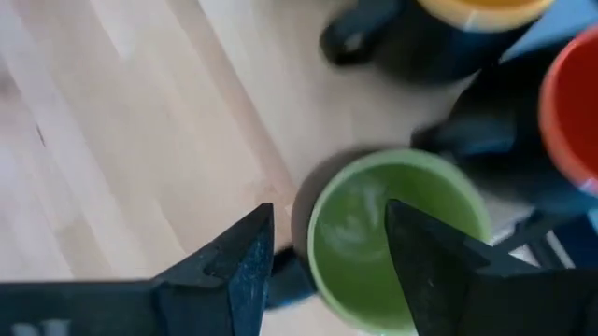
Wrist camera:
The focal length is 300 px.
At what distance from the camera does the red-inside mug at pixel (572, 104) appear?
5.4 inches
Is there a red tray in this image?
No
